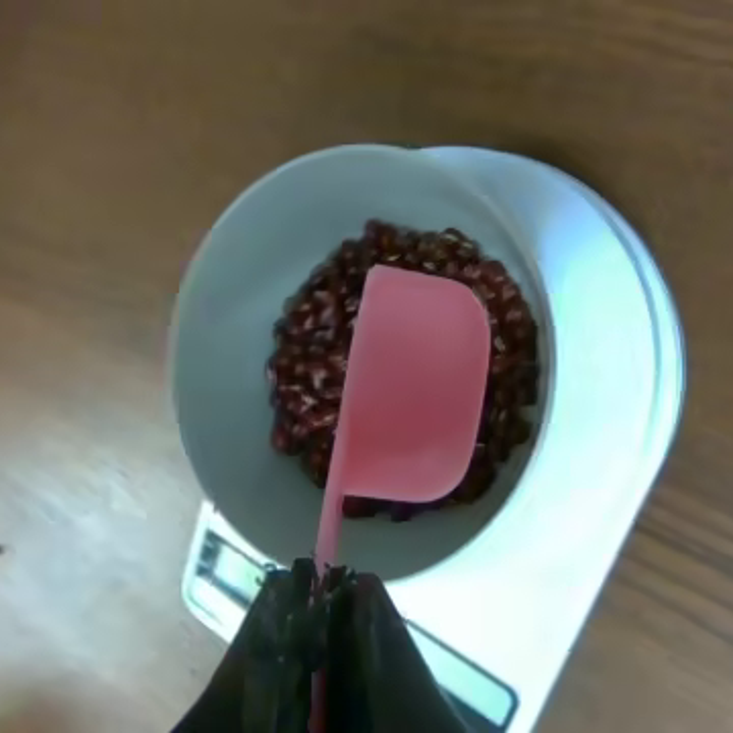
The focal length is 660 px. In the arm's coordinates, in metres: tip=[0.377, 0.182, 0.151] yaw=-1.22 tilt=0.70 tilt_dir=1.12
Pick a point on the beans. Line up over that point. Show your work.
Beans: at (306, 367)
Going straight down, the gripper lands at: (489, 528)
Offset right in the picture ≈ -0.073 m
Offset up in the picture ≈ 0.040 m
Picture right, in the arm's axes = (cos(yaw), sin(yaw)) = (cos(-1.22), sin(-1.22)) = (0.344, -0.939)
Picture up, in the arm's axes = (-sin(yaw), cos(yaw)) = (0.939, 0.344)
Move = offset right * picture right + offset up * picture up = -0.073 * (0.344, -0.939) + 0.040 * (0.939, 0.344) = (0.012, 0.082) m
Goal = tip + move = (0.377, 0.182) + (0.012, 0.082) = (0.389, 0.264) m
Distance to move = sqrt(0.012^2 + 0.082^2) = 0.083 m
Lined up already (within 0.02 m)? 0.083 >= 0.02, so no
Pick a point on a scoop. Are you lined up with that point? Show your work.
Scoop: at (414, 387)
Going straight down, the gripper lands at: (489, 528)
Offset right in the picture ≈ 0.003 m
Offset up in the picture ≈ 0.032 m
Picture right, in the arm's axes = (cos(yaw), sin(yaw)) = (cos(-1.22), sin(-1.22)) = (0.344, -0.939)
Picture up, in the arm's axes = (-sin(yaw), cos(yaw)) = (0.939, 0.344)
Move = offset right * picture right + offset up * picture up = 0.003 * (0.344, -0.939) + 0.032 * (0.939, 0.344) = (0.031, 0.008) m
Goal = tip + move = (0.377, 0.182) + (0.031, 0.008) = (0.408, 0.190) m
Distance to move = sqrt(0.031^2 + 0.008^2) = 0.032 m
Lined up (within 0.02 m)? 0.032 >= 0.02, so no
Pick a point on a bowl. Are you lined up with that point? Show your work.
Bowl: at (224, 306)
Going straight down, the gripper lands at: (489, 528)
Offset right in the picture ≈ -0.093 m
Offset up in the picture ≈ 0.061 m
Picture right, in the arm's axes = (cos(yaw), sin(yaw)) = (cos(-1.22), sin(-1.22)) = (0.344, -0.939)
Picture up, in the arm's axes = (-sin(yaw), cos(yaw)) = (0.939, 0.344)
Move = offset right * picture right + offset up * picture up = -0.093 * (0.344, -0.939) + 0.061 * (0.939, 0.344) = (0.025, 0.108) m
Goal = tip + move = (0.377, 0.182) + (0.025, 0.108) = (0.402, 0.290) m
Distance to move = sqrt(0.025^2 + 0.108^2) = 0.111 m
Lined up (within 0.02 m)? 0.111 >= 0.02, so no
